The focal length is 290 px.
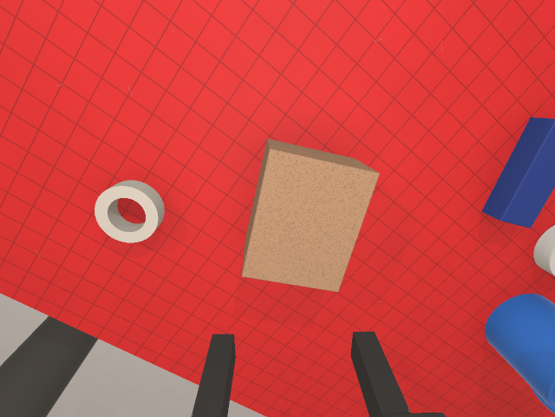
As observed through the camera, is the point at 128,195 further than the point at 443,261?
No

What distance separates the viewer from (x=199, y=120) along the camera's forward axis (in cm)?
25.1

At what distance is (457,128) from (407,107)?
0.174ft

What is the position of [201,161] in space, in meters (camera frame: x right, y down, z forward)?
(-0.068, -0.042, 0.263)

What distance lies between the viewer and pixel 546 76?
257 millimetres

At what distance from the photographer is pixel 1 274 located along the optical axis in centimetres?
28.8

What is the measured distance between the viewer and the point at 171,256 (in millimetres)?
293

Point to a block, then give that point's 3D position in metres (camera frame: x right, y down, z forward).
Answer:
(525, 176), at (0.219, -0.028, 0.260)

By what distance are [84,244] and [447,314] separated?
396 mm

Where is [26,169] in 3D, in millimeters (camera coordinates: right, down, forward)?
(-218, -34, 256)

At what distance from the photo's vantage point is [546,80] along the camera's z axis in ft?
0.846

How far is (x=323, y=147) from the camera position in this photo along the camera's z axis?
26.6 cm

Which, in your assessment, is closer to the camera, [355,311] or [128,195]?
[128,195]

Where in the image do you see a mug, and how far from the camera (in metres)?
(527, 341), 0.300 metres

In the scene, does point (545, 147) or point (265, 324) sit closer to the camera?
point (545, 147)

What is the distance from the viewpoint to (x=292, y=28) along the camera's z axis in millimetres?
232

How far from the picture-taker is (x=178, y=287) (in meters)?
0.306

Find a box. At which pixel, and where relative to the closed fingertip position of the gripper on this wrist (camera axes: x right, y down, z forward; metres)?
(306,215), offset (0.014, -0.065, 0.067)

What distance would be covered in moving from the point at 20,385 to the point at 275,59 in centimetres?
49.2

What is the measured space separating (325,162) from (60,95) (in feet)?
0.720
